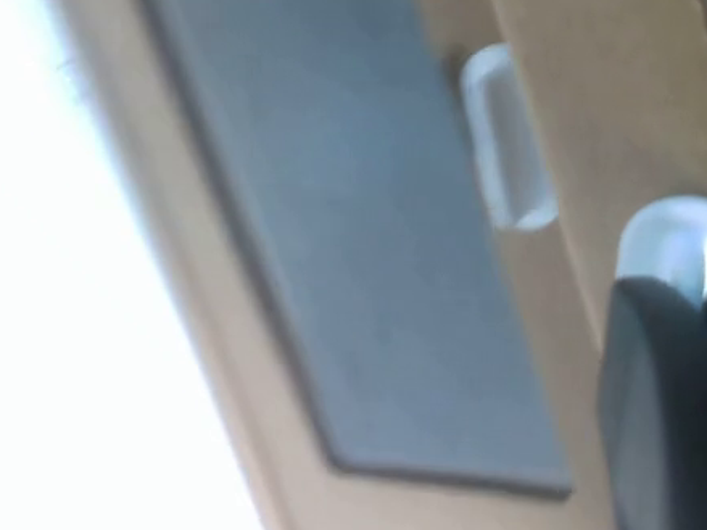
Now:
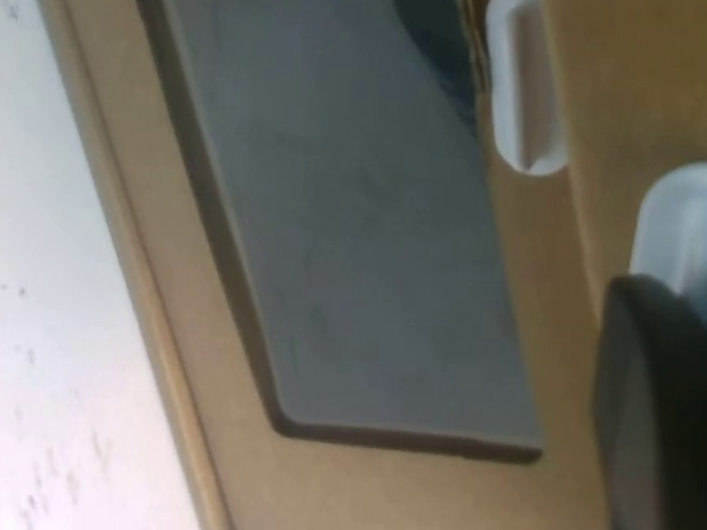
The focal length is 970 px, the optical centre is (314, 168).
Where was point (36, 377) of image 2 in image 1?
[121, 418]
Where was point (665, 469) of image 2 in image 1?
on the gripper
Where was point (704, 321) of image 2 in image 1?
on the gripper
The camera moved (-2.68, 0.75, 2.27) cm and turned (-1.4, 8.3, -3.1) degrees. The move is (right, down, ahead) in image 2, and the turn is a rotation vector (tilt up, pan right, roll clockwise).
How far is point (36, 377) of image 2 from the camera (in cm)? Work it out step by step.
Match in image 1: (121, 418)
Lens distortion: small
Corrected for the turn = (121, 418) rotated by (1.4, -8.3, 3.1) degrees = (-42, 388)
Parallax in x = -42 − 36 = -78 px
Pixels from centre = -42 − 314 = -356 px
Depth = (focal length × move right − pixels from centre × move ahead) / parallax = (970 × (-2.68) − (-356) × 2.27) / (-78) = (-2599.6 − (-808.12)) / (-78) = -1791.48 / (-78) = 23.0 cm
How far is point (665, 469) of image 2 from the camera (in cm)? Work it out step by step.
Match in image 1: it moves with the camera, so can't triangulate
Depth by eye ≈ 7.8 cm
